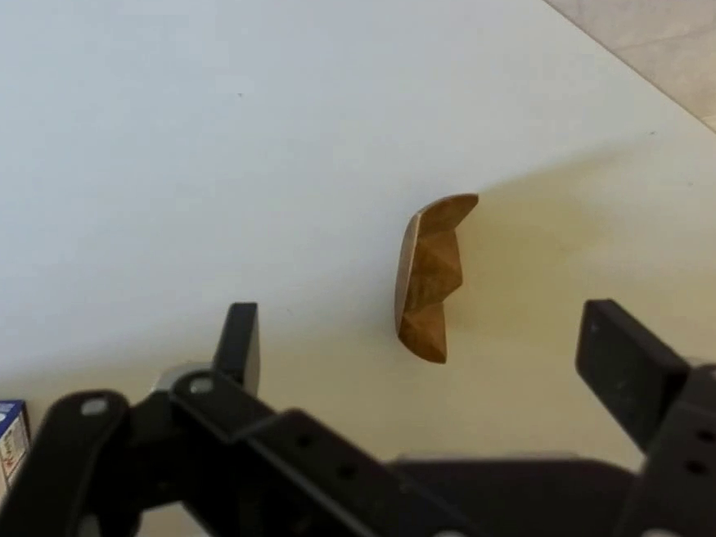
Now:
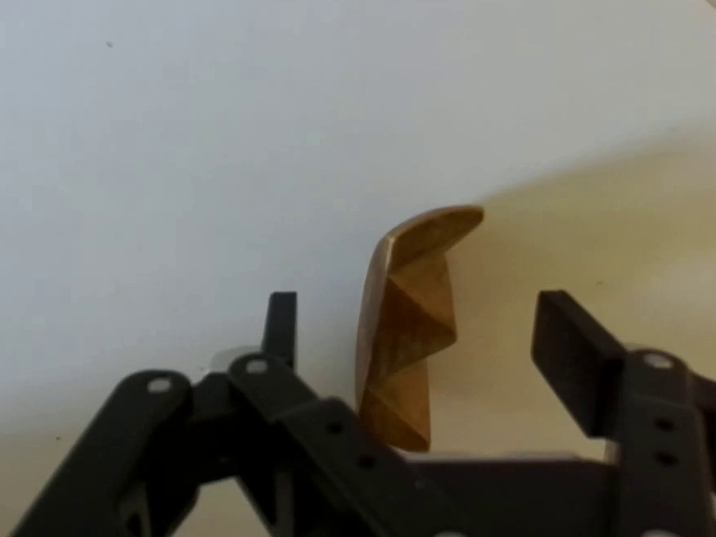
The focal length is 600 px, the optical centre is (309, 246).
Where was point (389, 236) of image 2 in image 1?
[418, 213]
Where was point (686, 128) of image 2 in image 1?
[615, 141]
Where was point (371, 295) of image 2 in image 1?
[405, 254]
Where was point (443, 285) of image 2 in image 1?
[454, 246]
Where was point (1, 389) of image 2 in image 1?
[153, 320]
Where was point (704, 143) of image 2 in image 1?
[628, 150]
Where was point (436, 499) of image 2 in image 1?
on the gripper
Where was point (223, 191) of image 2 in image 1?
[308, 184]
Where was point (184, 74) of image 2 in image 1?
[286, 108]
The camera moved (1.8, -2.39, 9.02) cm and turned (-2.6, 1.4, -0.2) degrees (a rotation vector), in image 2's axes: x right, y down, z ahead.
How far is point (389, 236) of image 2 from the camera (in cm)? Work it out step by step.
Same point in image 1: (418, 213)
Lens distortion: small
Corrected for the turn = (418, 213) rotated by (2.6, -1.4, 0.2) degrees = (403, 186)
Parallax in y = 186 − 236 = -50 px
Pixels from centre = 186 − 246 = -60 px
Depth = (focal length × move down − pixels from centre × move ahead) ÷ parallax = (600 × (-2.39) − (-60) × 9.02) ÷ (-50) = (-1434 − (-541.2)) ÷ (-50) = -892.8 ÷ (-50) = 17.9 cm
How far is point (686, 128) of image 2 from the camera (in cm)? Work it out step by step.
Same point in image 1: (615, 141)
Lens distortion: small
Corrected for the turn = (615, 141) rotated by (2.6, -1.4, 0.2) degrees = (600, 115)
Parallax in x = 600 − 686 = -86 px
Pixels from centre = 600 − 309 = 291 px
Depth = (focal length × move right − pixels from centre × move ahead) ÷ parallax = (600 × 1.8 − 291 × 9.02) ÷ (-86) = (1080 − 2624.82) ÷ (-86) = -1544.82 ÷ (-86) = 18.0 cm
